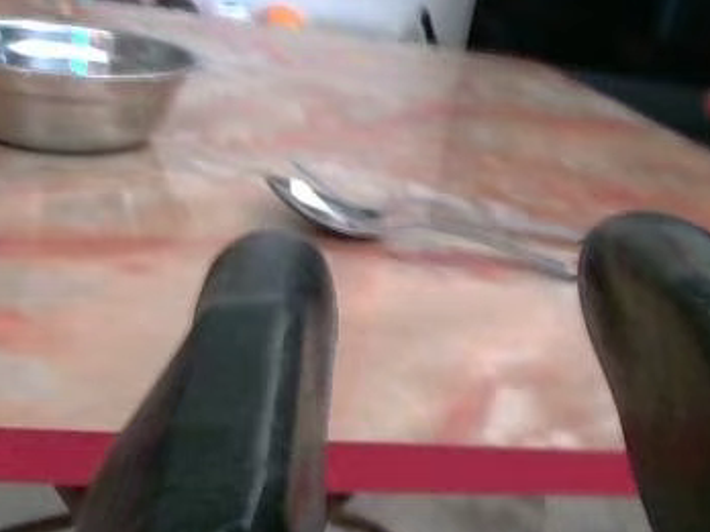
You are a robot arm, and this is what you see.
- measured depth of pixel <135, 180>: 16 in
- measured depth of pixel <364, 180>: 18 in
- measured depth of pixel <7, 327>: 10 in
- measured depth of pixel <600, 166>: 24 in
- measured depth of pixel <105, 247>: 13 in
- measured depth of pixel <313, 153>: 20 in
